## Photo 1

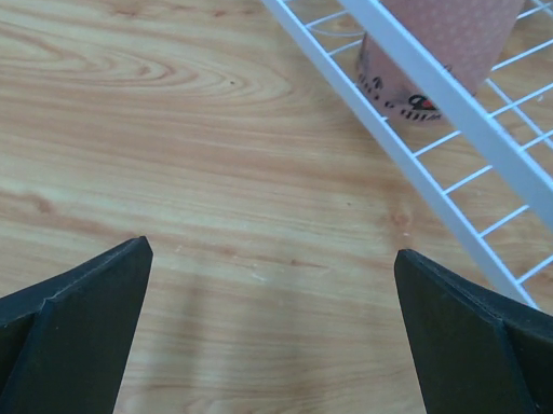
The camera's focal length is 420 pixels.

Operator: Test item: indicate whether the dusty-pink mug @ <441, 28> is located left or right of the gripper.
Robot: Right.
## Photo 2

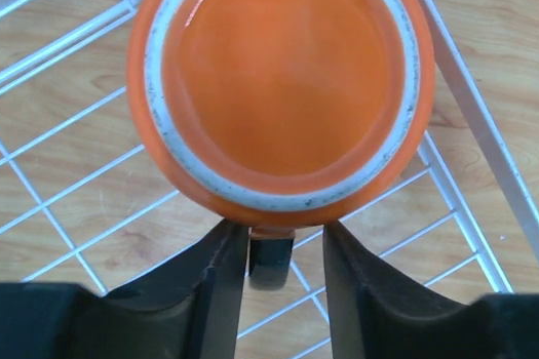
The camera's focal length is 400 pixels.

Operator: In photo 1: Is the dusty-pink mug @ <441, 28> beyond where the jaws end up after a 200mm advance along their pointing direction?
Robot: Nope.
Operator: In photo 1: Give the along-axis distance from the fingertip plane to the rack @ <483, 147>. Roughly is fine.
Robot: Roughly 36mm.
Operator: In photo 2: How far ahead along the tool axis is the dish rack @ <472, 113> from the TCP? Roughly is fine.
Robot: Roughly 102mm.
